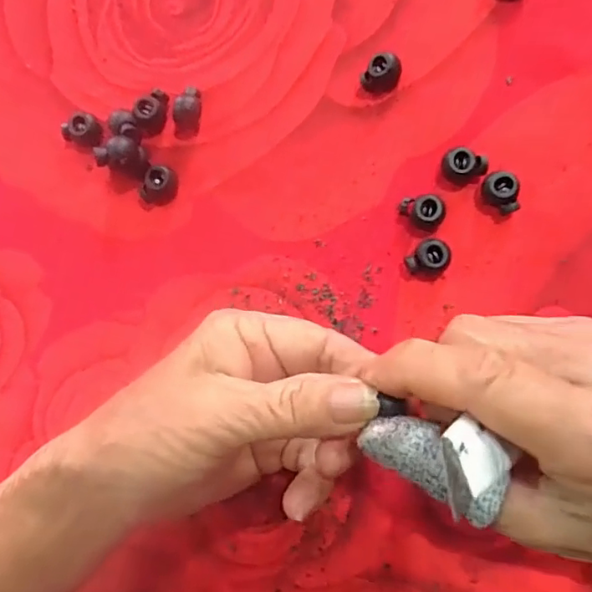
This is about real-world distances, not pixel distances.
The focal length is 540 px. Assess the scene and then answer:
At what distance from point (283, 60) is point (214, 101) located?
3.9cm

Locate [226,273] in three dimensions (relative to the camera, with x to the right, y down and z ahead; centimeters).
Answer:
(-3.3, -1.1, 25.5)

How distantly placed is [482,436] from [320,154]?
0.505ft

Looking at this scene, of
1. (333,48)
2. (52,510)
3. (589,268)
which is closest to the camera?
(52,510)

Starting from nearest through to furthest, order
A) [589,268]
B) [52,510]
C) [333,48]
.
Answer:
[52,510], [589,268], [333,48]

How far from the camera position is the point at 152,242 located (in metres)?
0.261

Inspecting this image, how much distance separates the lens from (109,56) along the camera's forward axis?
0.887ft

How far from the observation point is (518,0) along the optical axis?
0.245 m

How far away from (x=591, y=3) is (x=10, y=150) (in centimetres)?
28.7

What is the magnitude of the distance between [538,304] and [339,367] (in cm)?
9.8

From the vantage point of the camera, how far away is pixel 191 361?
7.88 inches

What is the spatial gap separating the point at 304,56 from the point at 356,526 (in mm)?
218

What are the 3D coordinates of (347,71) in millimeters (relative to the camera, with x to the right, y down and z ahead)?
(25, -108, 256)

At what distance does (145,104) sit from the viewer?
25.6 centimetres

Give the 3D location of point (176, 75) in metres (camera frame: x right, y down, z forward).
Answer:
(-0.059, -0.109, 0.265)

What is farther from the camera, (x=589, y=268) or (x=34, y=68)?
(x=34, y=68)

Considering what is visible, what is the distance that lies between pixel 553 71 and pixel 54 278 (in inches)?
9.99

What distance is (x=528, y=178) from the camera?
239mm

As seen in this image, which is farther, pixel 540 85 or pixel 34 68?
pixel 34 68

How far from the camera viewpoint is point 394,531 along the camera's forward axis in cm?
22.4

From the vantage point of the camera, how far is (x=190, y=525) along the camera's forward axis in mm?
243

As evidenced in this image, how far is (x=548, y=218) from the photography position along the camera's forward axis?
236mm

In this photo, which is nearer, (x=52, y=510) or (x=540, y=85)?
(x=52, y=510)
